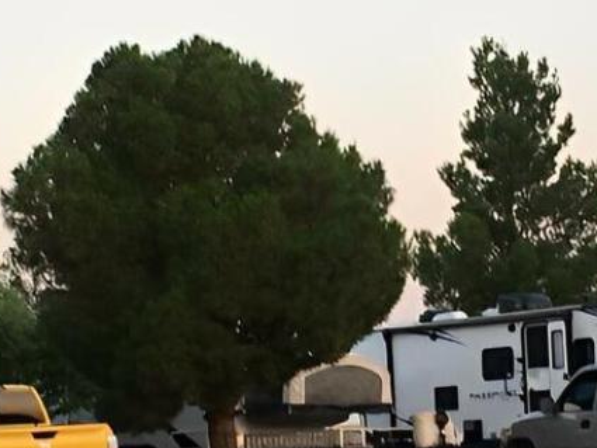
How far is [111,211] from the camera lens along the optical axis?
27.7 meters

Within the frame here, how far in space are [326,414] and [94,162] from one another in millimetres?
6477

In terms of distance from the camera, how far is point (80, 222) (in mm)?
27637

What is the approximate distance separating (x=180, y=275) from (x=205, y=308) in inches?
22.1

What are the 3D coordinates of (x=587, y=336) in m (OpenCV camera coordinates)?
(4.32, 1.67, 33.26)

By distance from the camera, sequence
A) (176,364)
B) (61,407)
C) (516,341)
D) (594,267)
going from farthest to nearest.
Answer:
(594,267), (61,407), (516,341), (176,364)

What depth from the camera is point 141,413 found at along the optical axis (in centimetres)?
2918

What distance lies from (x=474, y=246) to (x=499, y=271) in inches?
43.1

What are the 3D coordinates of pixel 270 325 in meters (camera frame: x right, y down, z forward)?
(-0.35, 1.25, 27.72)

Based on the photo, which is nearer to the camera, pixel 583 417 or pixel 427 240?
pixel 583 417

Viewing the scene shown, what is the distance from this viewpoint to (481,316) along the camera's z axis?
35548 millimetres

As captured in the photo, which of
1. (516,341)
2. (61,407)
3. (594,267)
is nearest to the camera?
(516,341)

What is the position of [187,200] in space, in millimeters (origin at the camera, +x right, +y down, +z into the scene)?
(-1344, -287, 27351)

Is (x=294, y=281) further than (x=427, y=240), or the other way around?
(x=427, y=240)

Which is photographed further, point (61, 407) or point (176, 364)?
point (61, 407)

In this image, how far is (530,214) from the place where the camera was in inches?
2787

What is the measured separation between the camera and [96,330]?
28455 millimetres

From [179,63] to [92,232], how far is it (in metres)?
2.46

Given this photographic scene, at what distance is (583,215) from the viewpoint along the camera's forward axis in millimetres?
70810

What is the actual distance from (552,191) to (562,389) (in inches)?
1597

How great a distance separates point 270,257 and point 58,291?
11.1ft

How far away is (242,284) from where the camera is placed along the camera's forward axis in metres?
27.0

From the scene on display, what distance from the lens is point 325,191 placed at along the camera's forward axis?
2810cm
